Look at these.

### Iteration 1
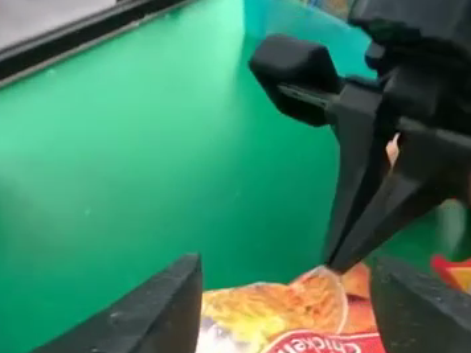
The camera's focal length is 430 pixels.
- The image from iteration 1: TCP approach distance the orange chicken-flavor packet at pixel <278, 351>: 0.069 meters

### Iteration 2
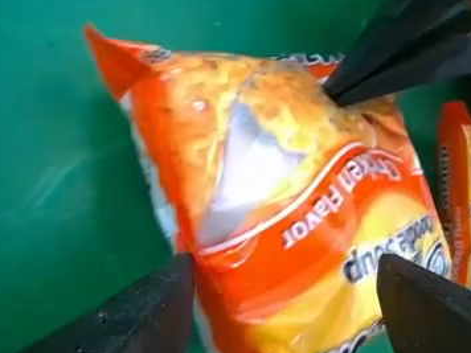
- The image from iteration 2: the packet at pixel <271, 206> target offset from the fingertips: left: 0.004 meters; up: 0.012 meters; forward: 0.016 meters
